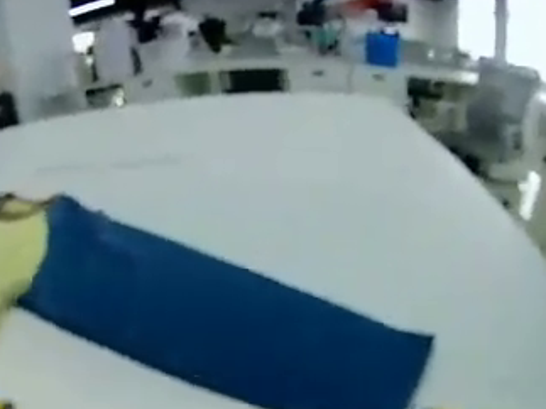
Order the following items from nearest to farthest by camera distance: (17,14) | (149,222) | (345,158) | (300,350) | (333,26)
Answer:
(300,350), (149,222), (345,158), (17,14), (333,26)

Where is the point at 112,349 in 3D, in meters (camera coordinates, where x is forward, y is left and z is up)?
(0.205, 0.106, -0.096)

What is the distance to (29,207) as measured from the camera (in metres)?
0.400

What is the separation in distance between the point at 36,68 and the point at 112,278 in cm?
316.6

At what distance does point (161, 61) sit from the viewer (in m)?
2.386

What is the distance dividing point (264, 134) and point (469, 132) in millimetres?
2130

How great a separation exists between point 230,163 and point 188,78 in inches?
92.91

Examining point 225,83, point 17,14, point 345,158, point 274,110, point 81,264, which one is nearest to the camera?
point 81,264

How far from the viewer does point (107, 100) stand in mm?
2926

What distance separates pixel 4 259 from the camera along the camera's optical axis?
28.8 centimetres

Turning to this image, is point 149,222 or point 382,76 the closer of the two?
point 149,222

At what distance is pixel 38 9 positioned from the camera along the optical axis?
2352 mm

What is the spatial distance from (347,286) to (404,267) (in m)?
0.059

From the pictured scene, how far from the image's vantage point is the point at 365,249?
31.0 centimetres

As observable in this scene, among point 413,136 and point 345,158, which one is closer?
point 345,158

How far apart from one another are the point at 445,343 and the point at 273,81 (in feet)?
11.387

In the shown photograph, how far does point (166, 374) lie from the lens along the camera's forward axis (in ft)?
0.624

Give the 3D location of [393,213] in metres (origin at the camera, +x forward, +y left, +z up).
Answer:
(0.370, -0.131, -0.008)

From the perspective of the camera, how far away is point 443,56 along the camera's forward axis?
4354 millimetres

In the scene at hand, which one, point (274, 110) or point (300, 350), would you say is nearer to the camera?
point (300, 350)

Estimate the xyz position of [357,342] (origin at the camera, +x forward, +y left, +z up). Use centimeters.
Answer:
(21.3, -5.7, -8.7)

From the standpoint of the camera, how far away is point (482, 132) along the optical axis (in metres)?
2.096

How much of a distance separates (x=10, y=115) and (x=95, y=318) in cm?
293.9
